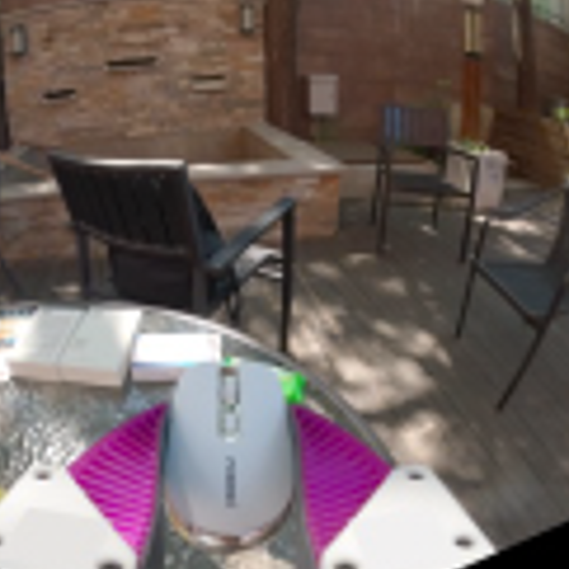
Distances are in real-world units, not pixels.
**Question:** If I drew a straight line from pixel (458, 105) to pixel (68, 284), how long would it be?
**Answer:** I'd say 4.31 m.

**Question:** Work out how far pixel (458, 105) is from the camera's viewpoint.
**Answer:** About 4.08 m from the camera.

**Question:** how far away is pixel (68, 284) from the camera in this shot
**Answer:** Approximately 1.95 m.

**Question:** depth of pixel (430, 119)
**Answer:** Roughly 2.55 m from the viewpoint.

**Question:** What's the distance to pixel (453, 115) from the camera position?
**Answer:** Roughly 4.04 m.

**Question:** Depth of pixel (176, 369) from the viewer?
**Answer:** Pixel (176, 369) sits about 0.45 m away.

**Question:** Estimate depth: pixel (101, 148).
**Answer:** Close to 3.54 m.

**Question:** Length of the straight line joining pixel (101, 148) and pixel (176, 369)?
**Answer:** Around 3.77 m, point to point.

